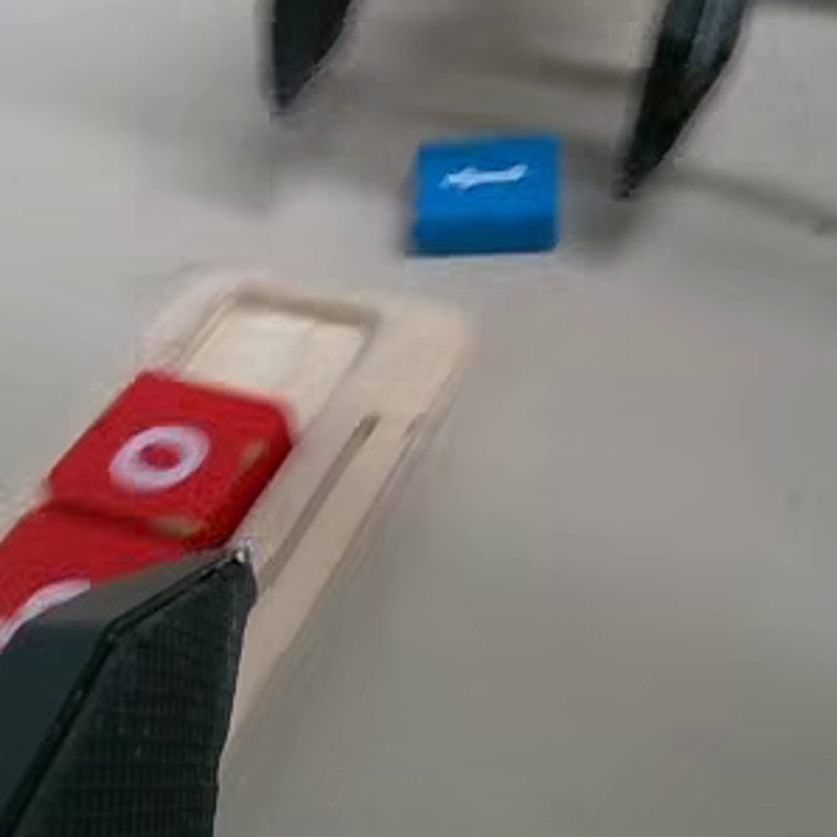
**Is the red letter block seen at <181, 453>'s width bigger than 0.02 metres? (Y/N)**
Y

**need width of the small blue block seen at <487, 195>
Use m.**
That'd be about 0.030 metres.

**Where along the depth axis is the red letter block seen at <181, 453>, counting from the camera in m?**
Maybe 0.184 metres.

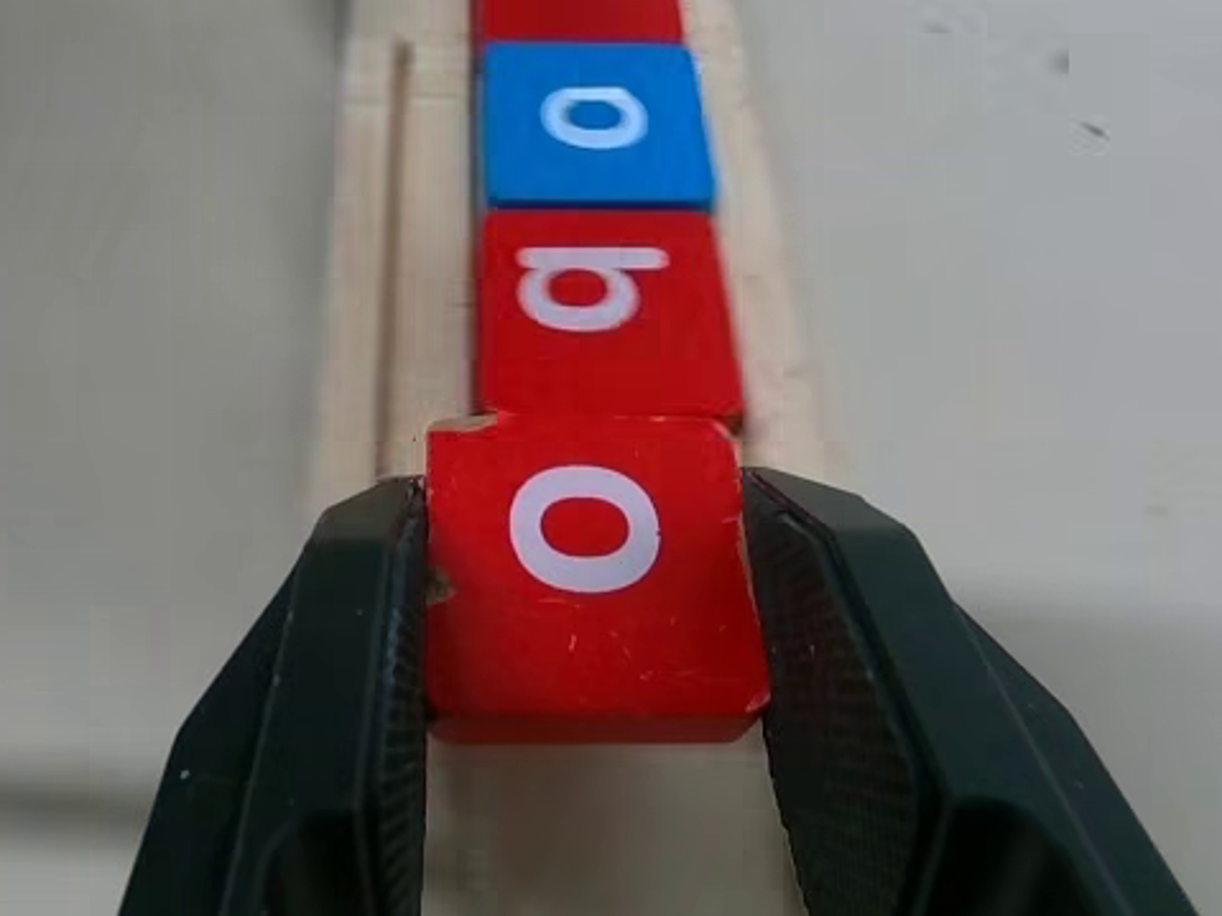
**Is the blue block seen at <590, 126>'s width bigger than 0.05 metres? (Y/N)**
N

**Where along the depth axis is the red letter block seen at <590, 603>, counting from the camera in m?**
Maybe 0.089 metres.

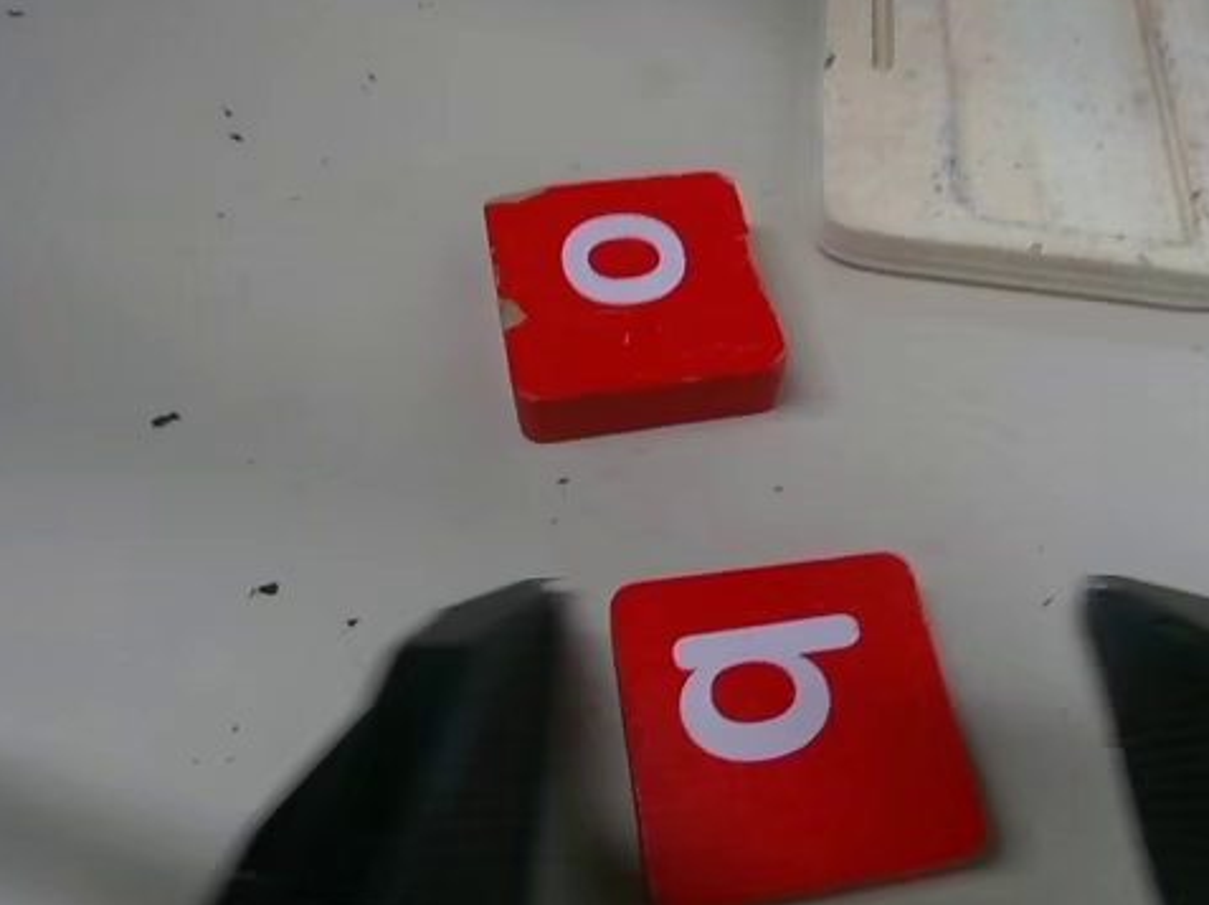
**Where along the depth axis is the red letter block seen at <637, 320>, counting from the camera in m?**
Maybe 0.110 metres.

